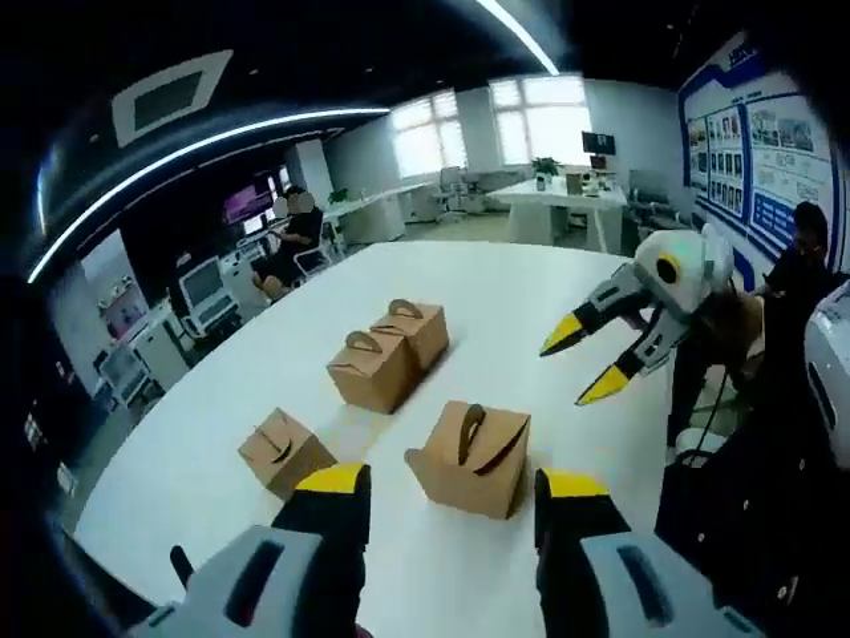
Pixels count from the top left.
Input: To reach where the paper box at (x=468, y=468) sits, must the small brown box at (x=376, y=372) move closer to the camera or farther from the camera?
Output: Closer.
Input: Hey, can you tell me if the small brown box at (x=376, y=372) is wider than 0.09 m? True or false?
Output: True.
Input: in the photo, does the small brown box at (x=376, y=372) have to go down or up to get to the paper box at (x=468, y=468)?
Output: Down.
